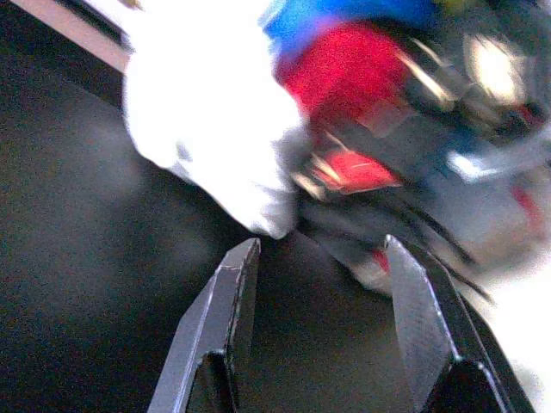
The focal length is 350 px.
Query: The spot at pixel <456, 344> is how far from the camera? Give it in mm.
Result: Approximately 67 mm.
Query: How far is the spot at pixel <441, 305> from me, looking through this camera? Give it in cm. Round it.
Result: Approximately 7 cm.
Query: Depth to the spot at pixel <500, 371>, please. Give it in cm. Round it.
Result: Approximately 6 cm.
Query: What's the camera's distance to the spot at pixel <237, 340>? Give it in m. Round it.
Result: Approximately 0.07 m.
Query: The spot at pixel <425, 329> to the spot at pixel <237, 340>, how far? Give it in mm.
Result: Approximately 42 mm.
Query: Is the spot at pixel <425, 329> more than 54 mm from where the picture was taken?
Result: Yes.
